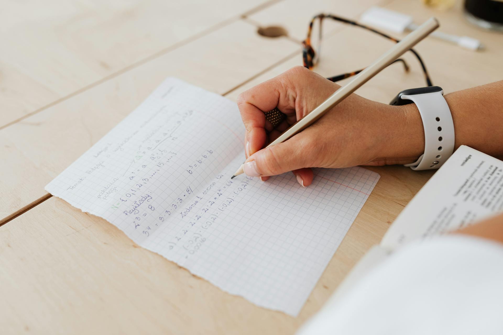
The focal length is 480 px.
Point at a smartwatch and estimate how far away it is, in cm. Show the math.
Pixel: (430, 125)
Edge pixels: (422, 88), (439, 166)
Span in the image = √((439 − 422)² + (166 − 88)²) = 80 px
Actual span ≈ 6.2 cm
Depth = focal length × actual span ÷ span in the image = 480 × 6.2 ÷ 80 = 37.2 cm
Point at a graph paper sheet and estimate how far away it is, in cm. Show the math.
Pixel: (211, 206)
Edge pixels: (93, 146), (334, 251)
Span in the image = √((334 − 93)² + (251 − 146)²) = 263 px
Actual span ≈ 19.9 cm
Depth = focal length × actual span ÷ span in the image = 480 × 19.9 ÷ 263 = 36.3 cm
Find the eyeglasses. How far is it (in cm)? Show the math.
Pixel: (315, 55)
Edge pixels: (303, 40), (424, 65)
Span in the image = √((424 − 303)² + (65 − 40)²) = 124 px
Actual span ≈ 12.3 cm
Depth = focal length × actual span ÷ span in the image = 480 × 12.3 ÷ 124 = 47.6 cm
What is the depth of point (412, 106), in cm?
37.8
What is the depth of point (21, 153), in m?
0.405
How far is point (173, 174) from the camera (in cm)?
37.2
